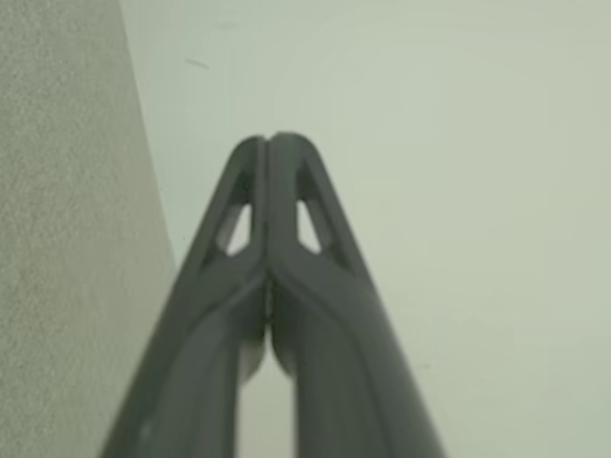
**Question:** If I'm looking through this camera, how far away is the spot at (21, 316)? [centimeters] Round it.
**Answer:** 29 cm

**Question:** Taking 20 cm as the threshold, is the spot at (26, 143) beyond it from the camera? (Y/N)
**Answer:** Y

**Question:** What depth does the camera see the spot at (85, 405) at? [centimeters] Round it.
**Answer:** 36 cm

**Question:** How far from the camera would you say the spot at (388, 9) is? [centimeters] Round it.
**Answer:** 53 cm

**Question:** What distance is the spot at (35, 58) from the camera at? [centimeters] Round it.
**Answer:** 30 cm

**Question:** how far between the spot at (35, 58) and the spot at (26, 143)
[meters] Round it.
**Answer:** 0.04 m

